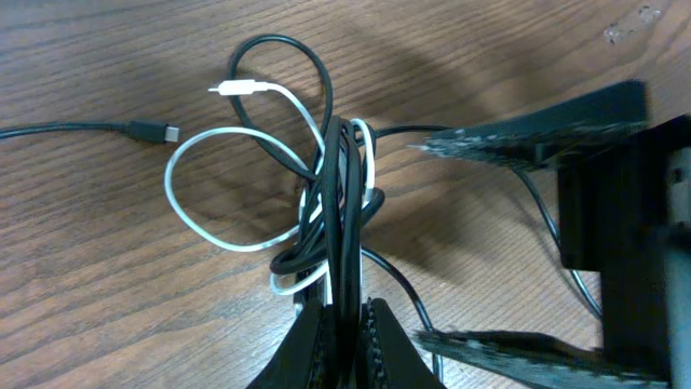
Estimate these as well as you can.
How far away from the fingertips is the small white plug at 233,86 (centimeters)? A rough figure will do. 18
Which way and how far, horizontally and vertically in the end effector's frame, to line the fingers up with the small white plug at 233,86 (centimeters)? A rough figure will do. left by 7, then up by 4
